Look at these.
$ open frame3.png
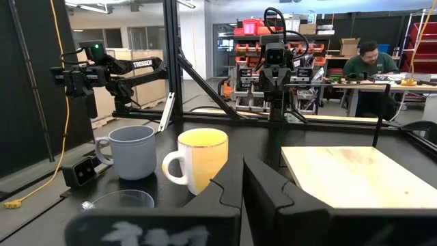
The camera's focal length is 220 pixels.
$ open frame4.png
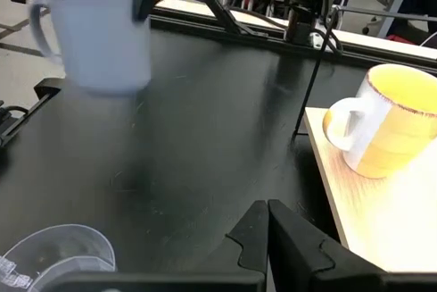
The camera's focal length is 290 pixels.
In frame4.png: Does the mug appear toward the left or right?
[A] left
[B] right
[B] right

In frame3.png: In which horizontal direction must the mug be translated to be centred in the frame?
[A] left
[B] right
[B] right

